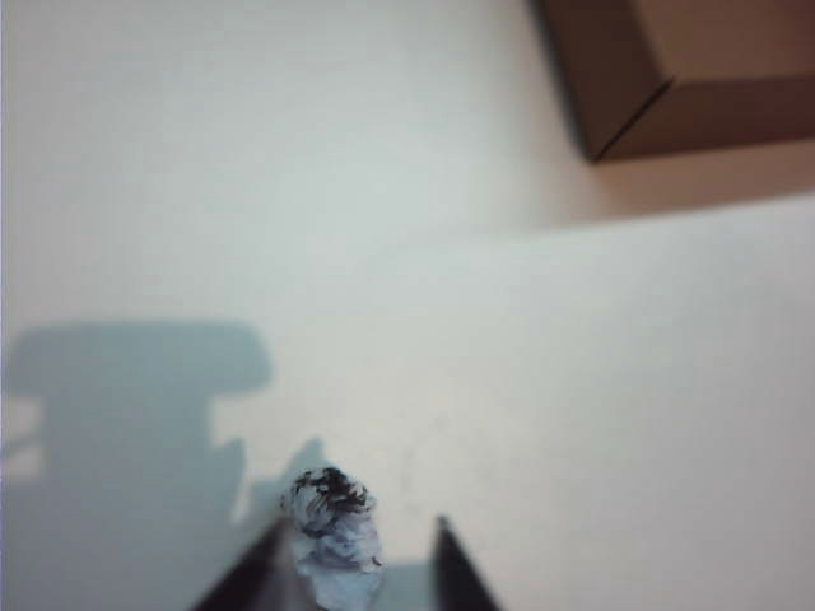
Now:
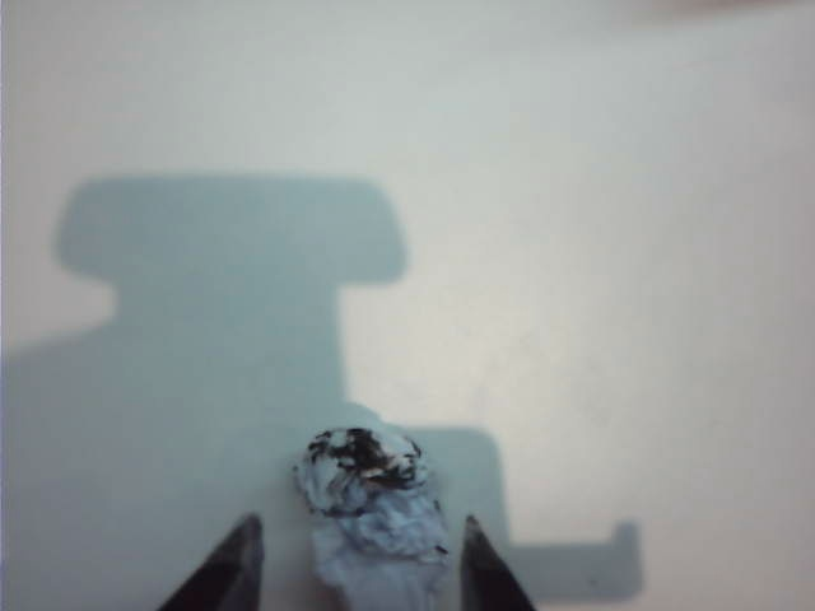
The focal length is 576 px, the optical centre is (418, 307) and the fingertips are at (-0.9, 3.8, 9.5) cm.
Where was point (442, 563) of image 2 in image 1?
[377, 573]
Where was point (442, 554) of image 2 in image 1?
[377, 566]
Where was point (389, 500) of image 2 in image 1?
[344, 522]
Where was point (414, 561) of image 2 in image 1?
[357, 571]
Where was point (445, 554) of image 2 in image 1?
[379, 566]
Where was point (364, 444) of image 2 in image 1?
[335, 477]
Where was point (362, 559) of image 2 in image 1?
[320, 569]
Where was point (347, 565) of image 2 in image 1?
[311, 573]
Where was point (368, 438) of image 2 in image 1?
[338, 473]
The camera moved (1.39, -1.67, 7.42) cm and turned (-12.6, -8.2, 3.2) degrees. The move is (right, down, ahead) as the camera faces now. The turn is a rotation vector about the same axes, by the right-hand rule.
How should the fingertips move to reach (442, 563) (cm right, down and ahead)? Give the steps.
Same point in image 1: (377, 573)
Lens distortion: small
Without the rotation = (377, 573) rotated by (12.6, 8.2, -3.2) degrees = (470, 431)
Parallax in y = 431 - 563 = -132 px
Pixels from centre = 431 - 307 = 124 px
Depth = (focal length · move down - pixels from centre · move ahead) / parallax = (576 · (-1.67) - 124 · 7.42) / (-132) = (-961.92 - 920.08) / (-132) = -1882 / (-132) = 14.3 cm
Right of the camera = (x - centre x) · depth / focal length = (442 - 418) · 14.3 / 576 = 0.6 cm
Down from the camera = (y - centre y) · depth / focal length = (563 - 307) · 14.3 / 576 = 6.4 cm
From the fingertips = (right, down, depth) - fingertips = (0.6, 6.4, 14.3) - (-0.9, 3.8, 9.5) = (1.5, 2.6, 4.8) cm
Would closing now pinch that exact spot? no
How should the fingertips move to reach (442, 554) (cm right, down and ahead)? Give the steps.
Same point in image 1: (377, 566)
Lens distortion: small
Without the rotation = (377, 566) rotated by (12.6, 8.2, -3.2) degrees = (470, 425)
Parallax in y = 425 - 554 = -129 px
Pixels from centre = 425 - 307 = 118 px
Depth = (focal length · move down - pixels from centre · move ahead) / parallax = (576 · (-1.67) - 118 · 7.42) / (-129) = (-961.92 - 875.56) / (-129) = -1837.48 / (-129) = 14.2 cm
Right of the camera = (x - centre x) · depth / focal length = (442 - 418) · 14.2 / 576 = 0.6 cm
Down from the camera = (y - centre y) · depth / focal length = (554 - 307) · 14.2 / 576 = 6.1 cm
From the fingertips = (right, down, depth) - fingertips = (0.6, 6.1, 14.2) - (-0.9, 3.8, 9.5) = (1.5, 2.3, 4.7) cm
Would closing now pinch that exact spot? no
